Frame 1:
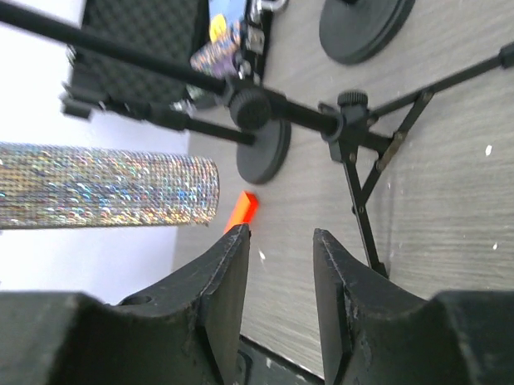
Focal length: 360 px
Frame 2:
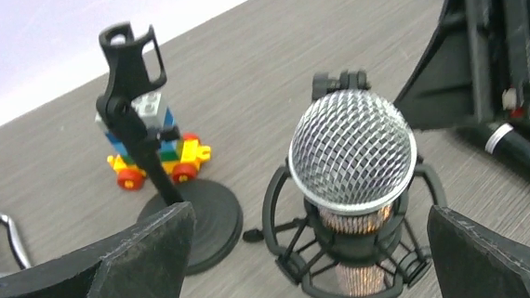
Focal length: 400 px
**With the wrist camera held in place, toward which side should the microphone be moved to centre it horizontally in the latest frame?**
left

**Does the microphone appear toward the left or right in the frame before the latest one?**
left

